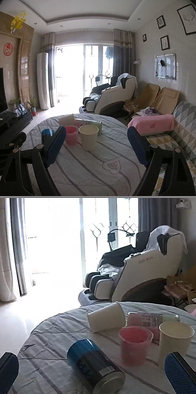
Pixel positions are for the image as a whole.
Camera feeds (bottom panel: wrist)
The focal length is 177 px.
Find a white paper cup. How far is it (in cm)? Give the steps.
Pixel: (106, 316)
Edges: (89, 323), (125, 313)
Apparent span = √((125 - 89)² + (323 - 313)²) = 37 px
True span ≈ 9.6 cm
Distance = focal length · true span / apparent span = 177 · 9.6 / 37 = 45.9 cm
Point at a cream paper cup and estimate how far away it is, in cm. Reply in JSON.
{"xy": [175, 342], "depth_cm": 28.4}
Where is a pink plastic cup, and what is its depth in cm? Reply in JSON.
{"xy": [135, 345], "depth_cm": 31.4}
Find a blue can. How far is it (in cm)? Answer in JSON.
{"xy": [96, 369], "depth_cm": 26.6}
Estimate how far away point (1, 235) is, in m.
2.233
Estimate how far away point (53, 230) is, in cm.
300.6
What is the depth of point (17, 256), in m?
2.617
